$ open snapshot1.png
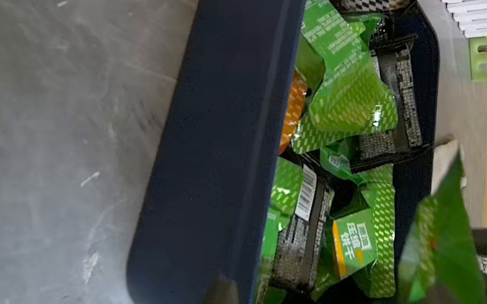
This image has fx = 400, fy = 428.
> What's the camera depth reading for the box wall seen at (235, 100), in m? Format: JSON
{"value_m": 0.155}
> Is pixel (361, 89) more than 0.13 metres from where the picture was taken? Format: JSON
{"value": true}
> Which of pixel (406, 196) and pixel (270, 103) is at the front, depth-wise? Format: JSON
{"value": "pixel (270, 103)"}
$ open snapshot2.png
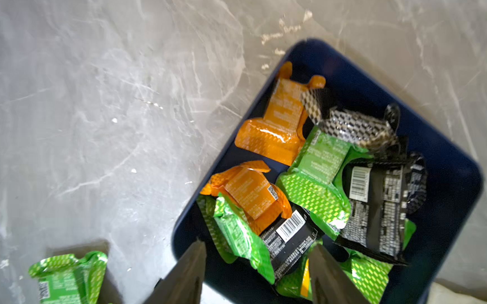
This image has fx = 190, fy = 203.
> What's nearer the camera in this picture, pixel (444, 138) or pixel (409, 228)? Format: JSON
{"value": "pixel (444, 138)"}
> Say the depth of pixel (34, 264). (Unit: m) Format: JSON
{"value_m": 0.185}
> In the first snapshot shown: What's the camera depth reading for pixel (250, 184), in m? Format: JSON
{"value_m": 0.144}
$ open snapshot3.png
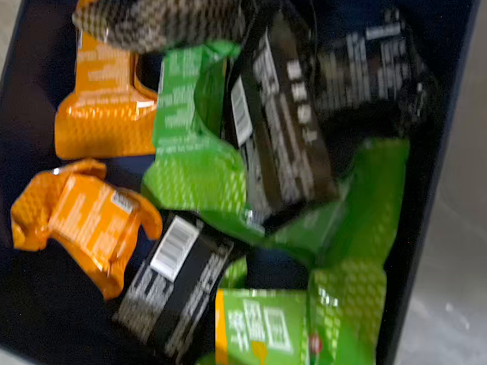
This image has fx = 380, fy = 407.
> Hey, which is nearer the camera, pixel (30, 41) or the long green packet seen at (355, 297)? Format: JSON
{"value": "long green packet seen at (355, 297)"}
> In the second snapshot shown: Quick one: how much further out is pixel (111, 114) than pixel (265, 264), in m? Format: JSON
{"value_m": 0.050}
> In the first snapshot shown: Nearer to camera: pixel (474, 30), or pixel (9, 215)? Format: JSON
{"value": "pixel (9, 215)"}
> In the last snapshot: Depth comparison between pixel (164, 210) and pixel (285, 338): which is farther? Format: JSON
{"value": "pixel (164, 210)"}
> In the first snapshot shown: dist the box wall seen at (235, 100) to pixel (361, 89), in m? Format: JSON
{"value_m": 0.084}
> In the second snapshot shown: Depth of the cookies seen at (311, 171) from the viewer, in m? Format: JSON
{"value_m": 0.168}
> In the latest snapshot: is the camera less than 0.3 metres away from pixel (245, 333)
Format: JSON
{"value": true}
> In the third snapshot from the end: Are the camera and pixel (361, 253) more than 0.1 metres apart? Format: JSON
{"value": true}
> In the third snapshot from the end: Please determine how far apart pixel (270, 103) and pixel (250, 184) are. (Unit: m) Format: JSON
{"value_m": 0.027}
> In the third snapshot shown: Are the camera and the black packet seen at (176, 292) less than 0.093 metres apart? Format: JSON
{"value": false}
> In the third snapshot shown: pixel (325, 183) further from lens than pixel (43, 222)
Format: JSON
{"value": false}
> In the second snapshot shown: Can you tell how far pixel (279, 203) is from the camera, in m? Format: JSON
{"value_m": 0.177}
